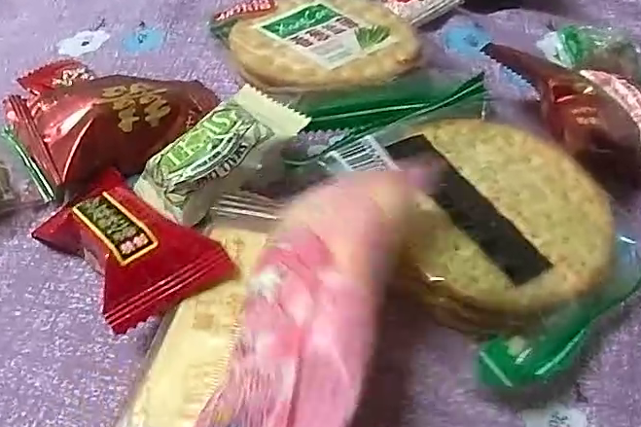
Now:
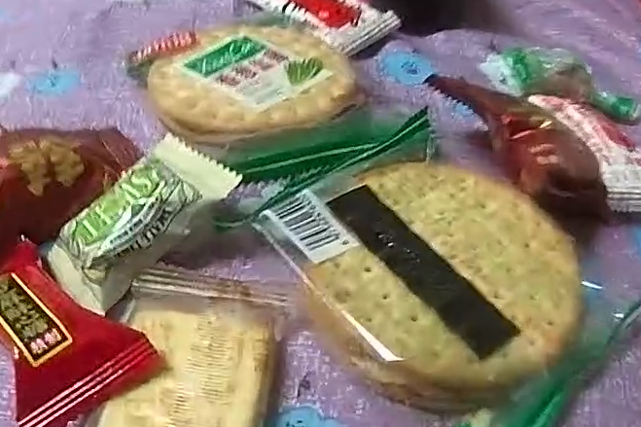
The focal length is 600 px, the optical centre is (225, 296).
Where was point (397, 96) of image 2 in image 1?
[457, 64]
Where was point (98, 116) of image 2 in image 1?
[182, 70]
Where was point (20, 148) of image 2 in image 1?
[113, 91]
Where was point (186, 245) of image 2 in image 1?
[257, 179]
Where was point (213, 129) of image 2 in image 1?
[287, 83]
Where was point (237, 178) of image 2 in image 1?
[306, 121]
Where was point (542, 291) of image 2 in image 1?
[577, 237]
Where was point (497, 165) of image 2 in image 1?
[544, 127]
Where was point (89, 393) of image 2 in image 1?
[170, 291]
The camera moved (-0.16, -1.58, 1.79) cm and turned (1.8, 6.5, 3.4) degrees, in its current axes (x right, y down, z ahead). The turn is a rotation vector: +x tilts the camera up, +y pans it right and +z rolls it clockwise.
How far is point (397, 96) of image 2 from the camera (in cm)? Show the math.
In image 1: (457, 64)
Lens distortion: too large to triangulate
Estimated depth: about 21.5 cm
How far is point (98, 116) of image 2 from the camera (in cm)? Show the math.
In image 1: (182, 70)
Lens distortion: too large to triangulate
Estimated depth: about 21.9 cm
